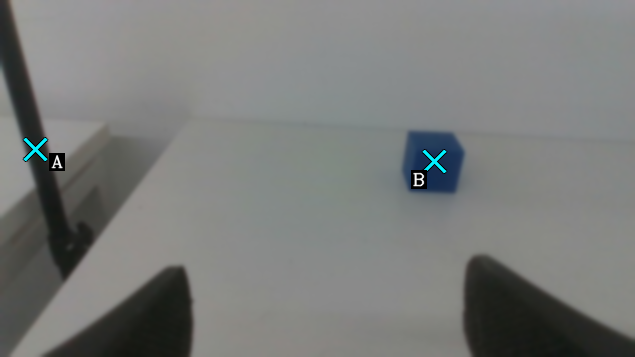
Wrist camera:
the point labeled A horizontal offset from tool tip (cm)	27 left
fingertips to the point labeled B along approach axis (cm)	34
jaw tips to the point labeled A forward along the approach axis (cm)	31
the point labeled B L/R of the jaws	right
